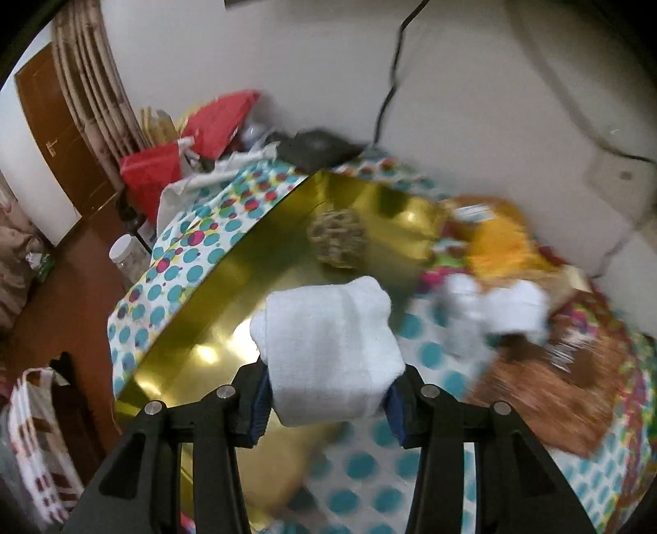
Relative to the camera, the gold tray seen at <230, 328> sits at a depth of twenty-three centimetres.
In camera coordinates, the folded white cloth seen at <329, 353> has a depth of nine centimetres.
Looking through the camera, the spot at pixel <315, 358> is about nine centimetres away.
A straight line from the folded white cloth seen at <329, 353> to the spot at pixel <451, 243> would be twenty-four centimetres long.
